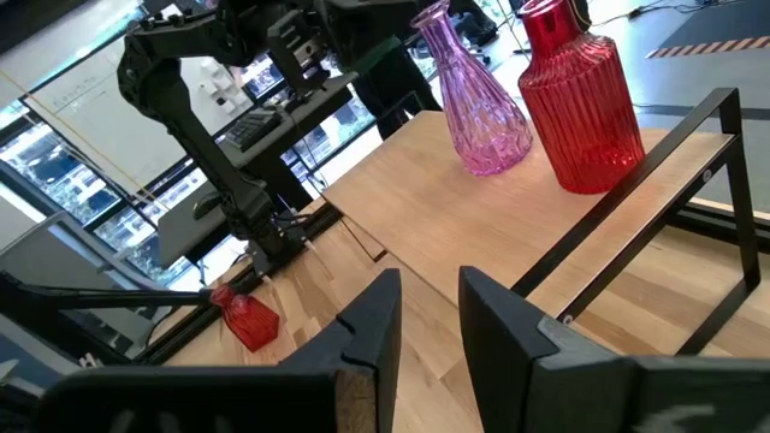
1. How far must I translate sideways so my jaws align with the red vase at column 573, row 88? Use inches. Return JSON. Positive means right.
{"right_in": 3.7}
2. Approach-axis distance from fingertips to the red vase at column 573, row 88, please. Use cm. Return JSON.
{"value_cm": 14.4}
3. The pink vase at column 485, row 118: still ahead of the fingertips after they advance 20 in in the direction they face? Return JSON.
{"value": false}
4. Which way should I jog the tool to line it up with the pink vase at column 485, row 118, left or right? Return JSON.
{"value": "right"}
